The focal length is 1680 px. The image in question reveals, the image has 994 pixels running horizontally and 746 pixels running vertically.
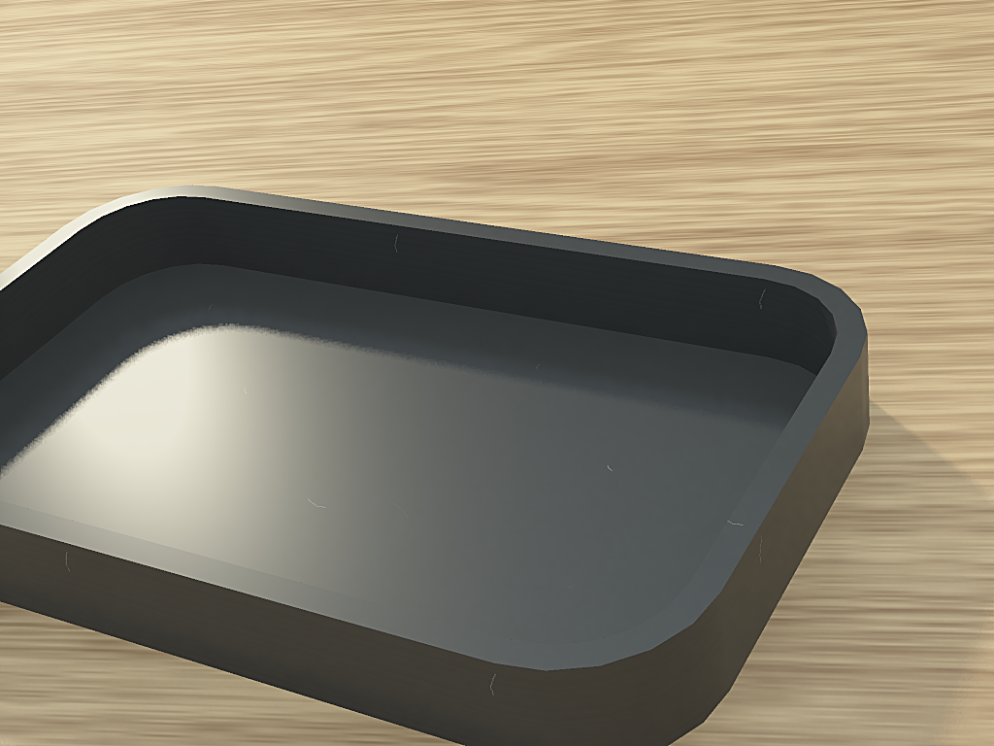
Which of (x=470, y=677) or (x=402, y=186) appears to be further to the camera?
(x=402, y=186)

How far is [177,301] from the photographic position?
1.543 ft

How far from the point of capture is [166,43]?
2.106 feet

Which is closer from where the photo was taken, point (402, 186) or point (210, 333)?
point (210, 333)

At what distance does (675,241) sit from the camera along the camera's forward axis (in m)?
0.464

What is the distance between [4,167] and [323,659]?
0.997ft

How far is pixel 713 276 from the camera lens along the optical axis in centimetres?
40.1

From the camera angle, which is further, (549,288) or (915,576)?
(549,288)

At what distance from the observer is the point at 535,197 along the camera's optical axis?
497 millimetres

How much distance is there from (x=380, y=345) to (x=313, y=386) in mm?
22

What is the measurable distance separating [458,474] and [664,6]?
27.5 centimetres

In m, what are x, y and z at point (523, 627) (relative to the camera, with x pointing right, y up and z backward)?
(0.005, -0.052, -0.340)

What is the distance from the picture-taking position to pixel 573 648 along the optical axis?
0.301 metres

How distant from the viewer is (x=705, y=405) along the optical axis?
1.293 feet

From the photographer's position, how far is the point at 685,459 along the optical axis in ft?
1.240

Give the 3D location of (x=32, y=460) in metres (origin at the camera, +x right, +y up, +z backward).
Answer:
(-0.115, -0.022, -0.415)

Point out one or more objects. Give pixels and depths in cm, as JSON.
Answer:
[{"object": "tray", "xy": [420, 457], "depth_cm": 39.3}]

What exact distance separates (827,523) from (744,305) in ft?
0.216
